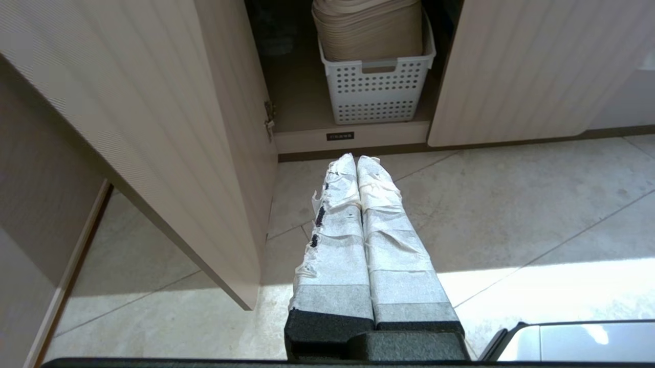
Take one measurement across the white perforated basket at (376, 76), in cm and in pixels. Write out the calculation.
Actual span ~ 24.3 cm
Edges: (328, 87), (431, 65)
Span in the image = sqrt((431 - 328)**2 + (87 - 65)**2) = 105 px
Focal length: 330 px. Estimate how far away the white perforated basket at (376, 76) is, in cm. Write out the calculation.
Distance from the camera = focal length * actual span / span in the image = 330 * 24.3 / 105 = 76.4 cm
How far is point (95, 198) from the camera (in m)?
0.872
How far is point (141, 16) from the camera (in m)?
0.326
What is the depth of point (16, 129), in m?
0.663
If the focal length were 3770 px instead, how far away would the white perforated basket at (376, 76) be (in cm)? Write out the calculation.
Distance from the camera = focal length * actual span / span in the image = 3770 * 24.3 / 105 = 872.5 cm
